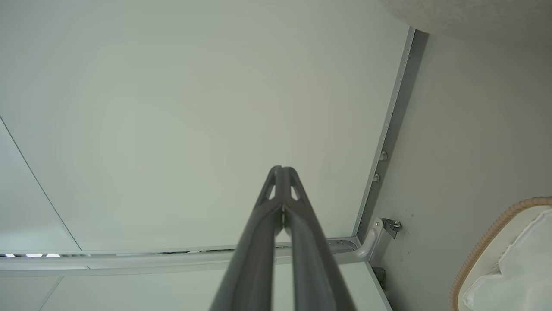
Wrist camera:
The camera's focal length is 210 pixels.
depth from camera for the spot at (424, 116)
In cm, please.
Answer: 61.6 cm.
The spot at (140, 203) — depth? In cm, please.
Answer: 75.0 cm.
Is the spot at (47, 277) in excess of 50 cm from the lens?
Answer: Yep.
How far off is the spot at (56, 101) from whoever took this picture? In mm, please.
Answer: 561 mm.
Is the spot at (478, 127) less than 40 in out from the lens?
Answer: Yep.
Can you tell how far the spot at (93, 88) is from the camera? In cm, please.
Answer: 55.8 cm.
